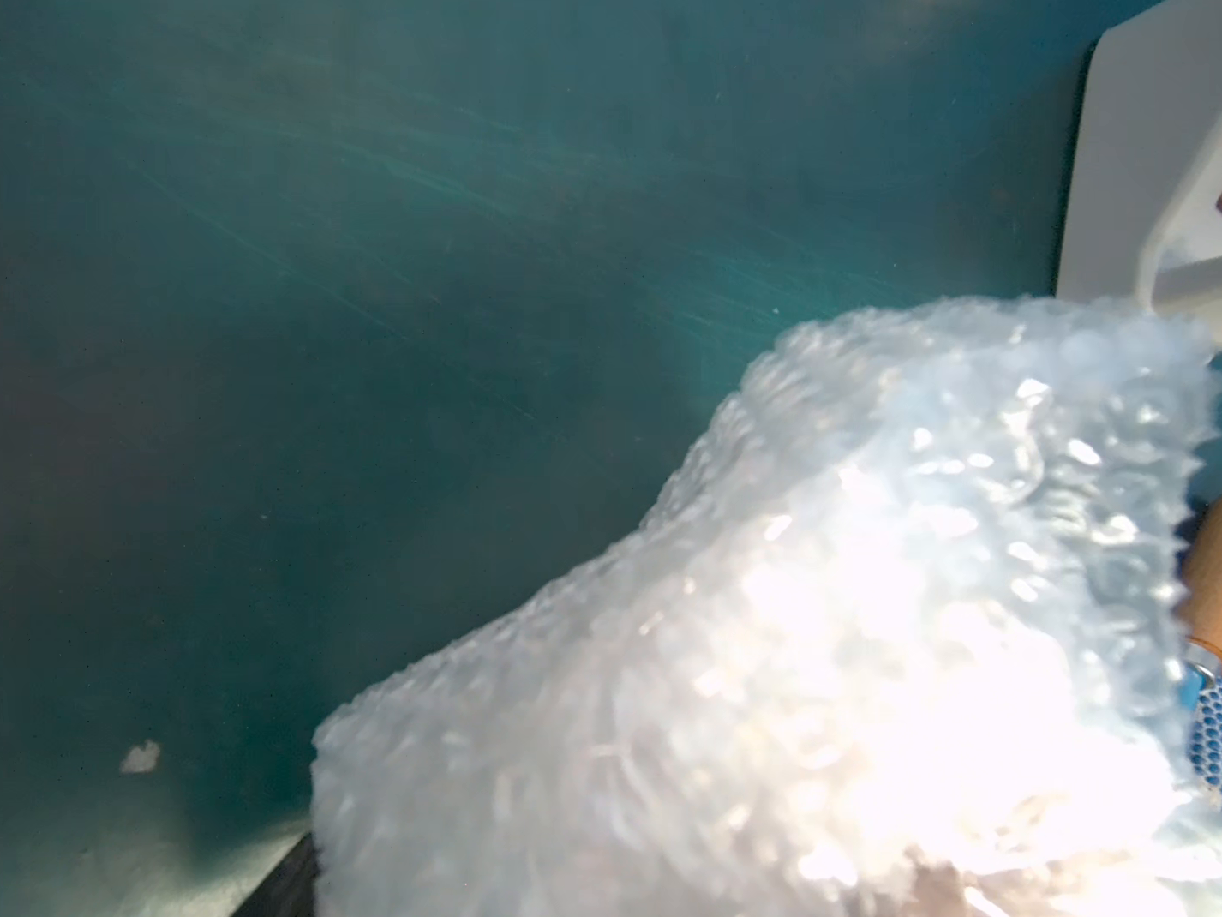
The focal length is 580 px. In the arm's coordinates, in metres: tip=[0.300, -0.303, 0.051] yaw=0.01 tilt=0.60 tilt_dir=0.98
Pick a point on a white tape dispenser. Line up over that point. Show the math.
White tape dispenser: at (1187, 150)
Going straight down, the gripper lands at: (485, 727)
Gap right in the picture ≈ 0.211 m
Gap up in the picture ≈ 0.147 m
Picture right, in the arm's axes = (cos(yaw), sin(yaw)) = (cos(0.01), sin(0.01)) = (1.000, 0.010)
Picture up, in the arm's axes = (-sin(yaw), cos(yaw)) = (-0.010, 1.000)
Move = gap right · picture right + gap up · picture up = 0.211 · (1.000, 0.010) + 0.147 · (-0.010, 1.000) = (0.210, 0.149) m
New position = tip + move = (0.300, -0.303) + (0.210, 0.149) = (0.510, -0.154) m
Distance to move = √(0.210² + 0.149²) = 0.257 m
Lined up to begin with (within 0.02 m)? 0.257 ≥ 0.02, so no
